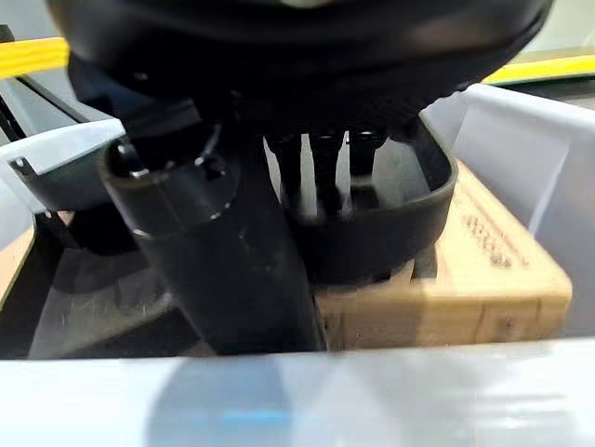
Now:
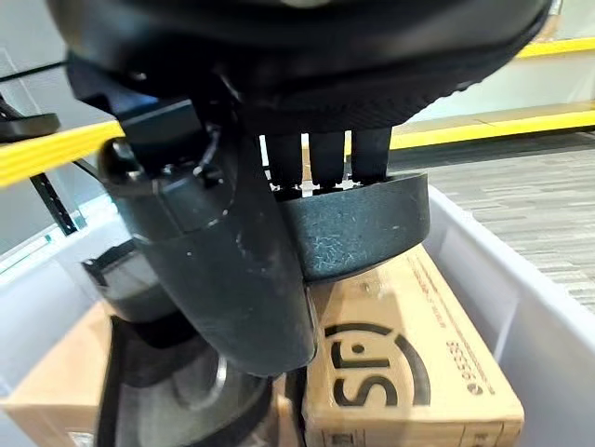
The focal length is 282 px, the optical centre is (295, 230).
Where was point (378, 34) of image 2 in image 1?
on the gripper
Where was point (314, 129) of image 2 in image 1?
on the gripper
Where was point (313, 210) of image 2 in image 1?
moved
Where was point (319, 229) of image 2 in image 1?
moved
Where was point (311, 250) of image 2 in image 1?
moved
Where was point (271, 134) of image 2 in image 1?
on the gripper
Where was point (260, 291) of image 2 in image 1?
on the gripper
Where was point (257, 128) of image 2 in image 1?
on the gripper
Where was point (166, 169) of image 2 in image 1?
on the gripper
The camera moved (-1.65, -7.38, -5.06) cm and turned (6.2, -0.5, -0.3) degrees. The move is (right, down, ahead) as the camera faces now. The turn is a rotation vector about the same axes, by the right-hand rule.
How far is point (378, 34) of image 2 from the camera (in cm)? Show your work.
In image 1: it moves with the camera, so can't triangulate
Depth ~ 4.3 cm
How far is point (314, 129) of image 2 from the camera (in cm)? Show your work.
In image 1: it moves with the camera, so can't triangulate
Depth ~ 7.1 cm
